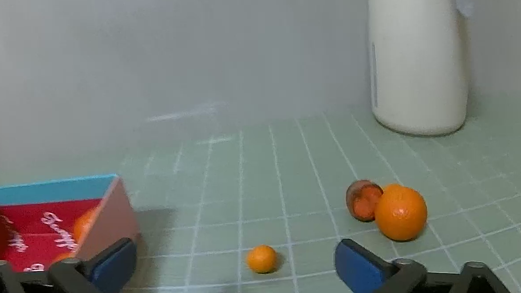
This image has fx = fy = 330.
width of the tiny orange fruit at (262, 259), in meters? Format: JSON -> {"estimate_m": 0.021}
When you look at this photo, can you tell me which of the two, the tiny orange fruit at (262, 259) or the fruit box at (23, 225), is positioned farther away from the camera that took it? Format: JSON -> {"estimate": "fruit box"}
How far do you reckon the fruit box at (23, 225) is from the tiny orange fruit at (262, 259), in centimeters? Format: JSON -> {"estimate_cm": 24.6}
